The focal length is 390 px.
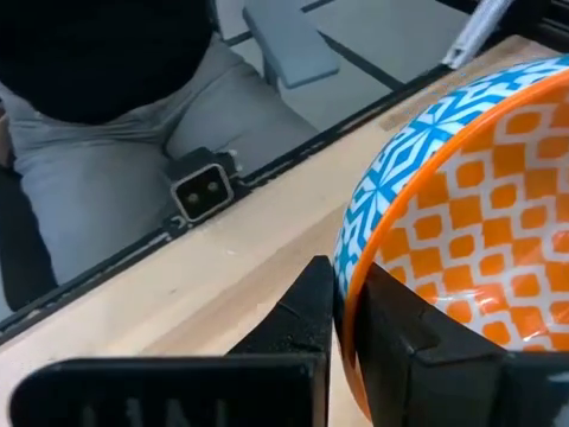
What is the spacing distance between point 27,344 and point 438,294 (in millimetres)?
303

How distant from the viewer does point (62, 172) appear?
0.651 meters

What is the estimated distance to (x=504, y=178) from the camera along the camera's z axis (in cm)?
11.8

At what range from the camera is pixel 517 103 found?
0.074 metres

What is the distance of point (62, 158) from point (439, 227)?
689mm

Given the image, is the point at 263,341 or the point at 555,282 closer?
the point at 263,341

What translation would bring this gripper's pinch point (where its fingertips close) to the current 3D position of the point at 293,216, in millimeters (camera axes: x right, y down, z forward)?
(-9, -16, 224)

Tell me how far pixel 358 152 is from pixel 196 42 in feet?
1.616

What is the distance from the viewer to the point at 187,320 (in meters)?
0.287

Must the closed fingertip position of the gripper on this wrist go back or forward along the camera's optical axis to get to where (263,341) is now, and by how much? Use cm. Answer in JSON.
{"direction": "back", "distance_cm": 4.6}

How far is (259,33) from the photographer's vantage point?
690 millimetres

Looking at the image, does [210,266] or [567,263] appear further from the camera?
[210,266]

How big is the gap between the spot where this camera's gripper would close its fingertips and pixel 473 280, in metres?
0.053

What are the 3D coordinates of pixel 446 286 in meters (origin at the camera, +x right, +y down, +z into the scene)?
(0.055, 0.025, 0.128)

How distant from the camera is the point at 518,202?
12.3cm

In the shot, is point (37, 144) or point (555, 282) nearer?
point (555, 282)

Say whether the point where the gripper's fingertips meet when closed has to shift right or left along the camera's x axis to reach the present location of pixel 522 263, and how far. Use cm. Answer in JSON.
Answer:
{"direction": "right", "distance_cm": 6.6}

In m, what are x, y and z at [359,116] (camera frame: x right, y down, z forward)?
(0.079, -0.101, 0.399)

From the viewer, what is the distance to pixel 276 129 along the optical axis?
66.6 centimetres

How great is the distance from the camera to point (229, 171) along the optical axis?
0.325 metres

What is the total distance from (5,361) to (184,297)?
5.27 inches

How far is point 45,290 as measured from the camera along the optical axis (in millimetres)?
613

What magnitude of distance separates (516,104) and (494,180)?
50mm

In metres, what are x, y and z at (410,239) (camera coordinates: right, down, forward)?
(0.040, 0.008, 0.120)

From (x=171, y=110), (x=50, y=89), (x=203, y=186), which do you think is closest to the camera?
(x=203, y=186)

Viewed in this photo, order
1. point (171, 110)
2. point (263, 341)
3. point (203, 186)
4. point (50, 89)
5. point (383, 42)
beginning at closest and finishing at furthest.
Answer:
point (263, 341)
point (203, 186)
point (50, 89)
point (171, 110)
point (383, 42)

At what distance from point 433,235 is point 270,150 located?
1.760ft
